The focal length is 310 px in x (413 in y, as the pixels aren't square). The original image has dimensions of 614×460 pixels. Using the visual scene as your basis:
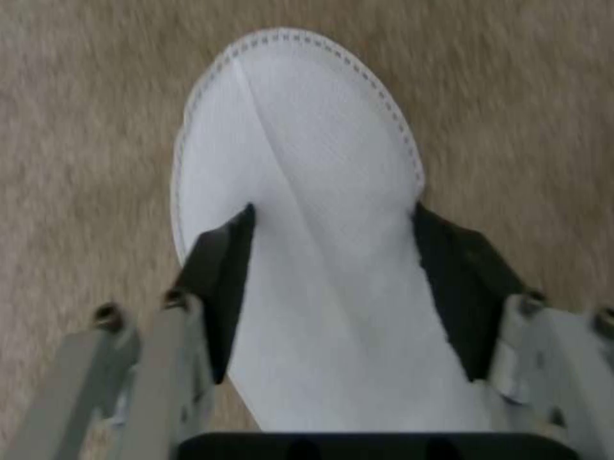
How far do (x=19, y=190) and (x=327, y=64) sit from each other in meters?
0.154

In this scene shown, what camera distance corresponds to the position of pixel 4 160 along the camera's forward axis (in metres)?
0.148

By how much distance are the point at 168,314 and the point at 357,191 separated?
81 millimetres

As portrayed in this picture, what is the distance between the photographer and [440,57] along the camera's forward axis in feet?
0.376

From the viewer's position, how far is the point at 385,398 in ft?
0.492

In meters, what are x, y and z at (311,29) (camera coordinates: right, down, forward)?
(0.002, -0.057, 0.118)

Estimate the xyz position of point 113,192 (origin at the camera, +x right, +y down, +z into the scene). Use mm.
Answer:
(-90, -13, 144)

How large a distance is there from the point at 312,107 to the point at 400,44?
0.037 meters

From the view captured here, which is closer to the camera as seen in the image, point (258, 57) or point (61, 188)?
point (258, 57)

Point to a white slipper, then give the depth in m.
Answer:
(307,211), 0.133 m

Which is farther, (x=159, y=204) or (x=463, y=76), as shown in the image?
(x=159, y=204)

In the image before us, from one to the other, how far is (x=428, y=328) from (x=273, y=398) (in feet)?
0.266

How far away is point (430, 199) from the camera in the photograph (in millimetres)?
127

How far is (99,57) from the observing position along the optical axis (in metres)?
0.131

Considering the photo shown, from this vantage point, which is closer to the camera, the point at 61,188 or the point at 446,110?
the point at 446,110

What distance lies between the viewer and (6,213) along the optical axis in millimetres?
155

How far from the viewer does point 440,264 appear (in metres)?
0.104

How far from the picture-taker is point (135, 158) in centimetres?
13.9
